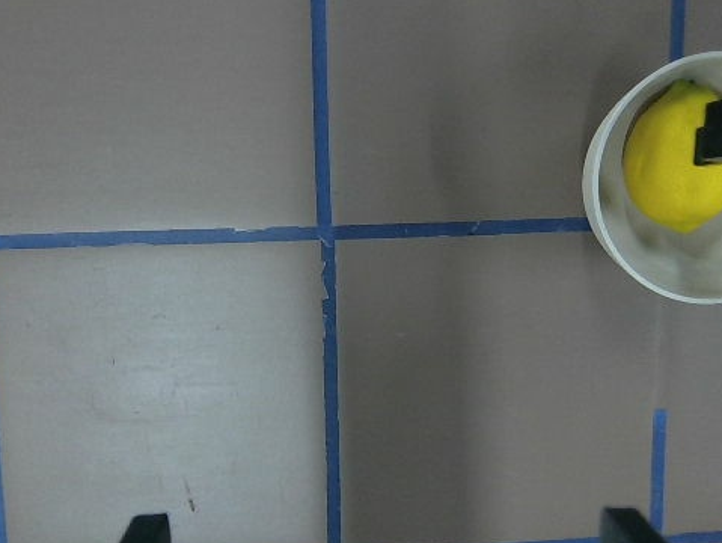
Say the depth of pixel 410,451. Round it.

about 0.51 metres

Let me check the distance from pixel 410,451 to pixel 41,417. Round it.

about 0.26 metres

Please give distance of pixel 82,240 from pixel 306,326. Round it.

about 0.16 metres

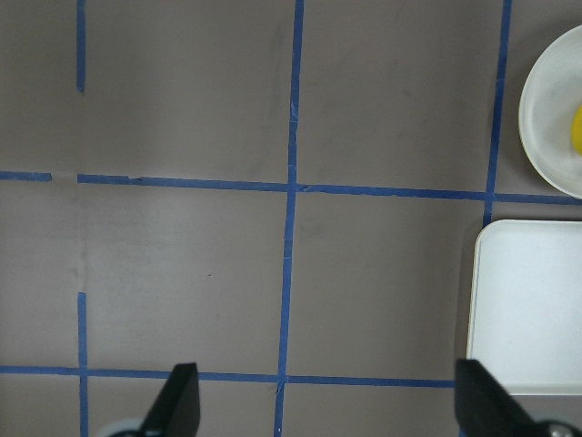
Say the depth of pixel 133,416. Round it.

about 0.53 metres

Let me check the distance from pixel 145,160 to pixel 51,302. Round it.

about 0.21 metres

Please give distance of pixel 133,416 from pixel 435,35. Round it.

about 0.59 metres

